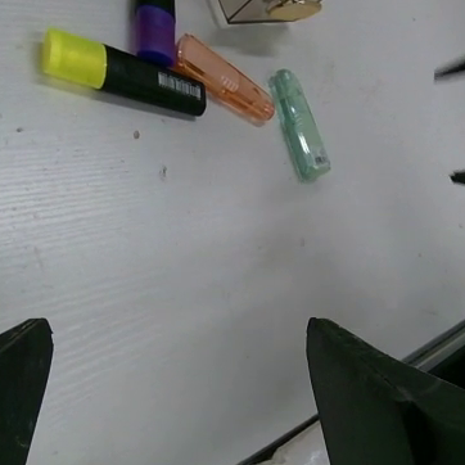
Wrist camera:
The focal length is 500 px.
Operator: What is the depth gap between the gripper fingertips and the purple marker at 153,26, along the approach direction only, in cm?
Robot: 22.9 cm.
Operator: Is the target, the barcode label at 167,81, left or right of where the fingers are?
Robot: Left.
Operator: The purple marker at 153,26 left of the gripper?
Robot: Yes.
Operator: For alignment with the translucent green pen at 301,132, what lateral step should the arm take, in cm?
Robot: 8.6 cm to the right.
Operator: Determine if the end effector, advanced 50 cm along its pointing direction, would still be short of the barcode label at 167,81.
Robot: No.
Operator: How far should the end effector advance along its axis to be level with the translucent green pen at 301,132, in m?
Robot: 0.234 m.
